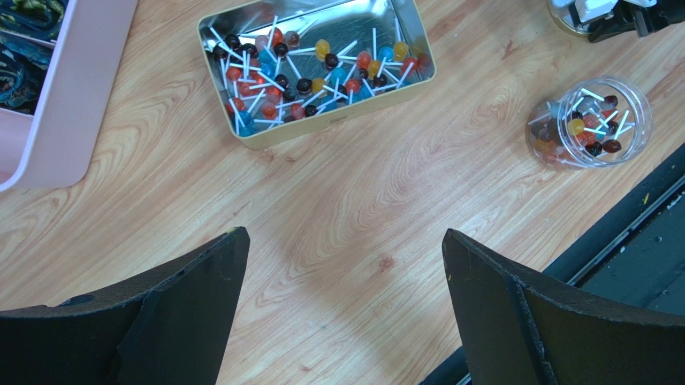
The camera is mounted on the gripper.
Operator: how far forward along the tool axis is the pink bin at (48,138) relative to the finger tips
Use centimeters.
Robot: 12.3
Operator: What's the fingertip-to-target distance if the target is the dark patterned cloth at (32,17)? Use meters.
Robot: 0.340
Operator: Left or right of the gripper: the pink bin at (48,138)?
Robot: left
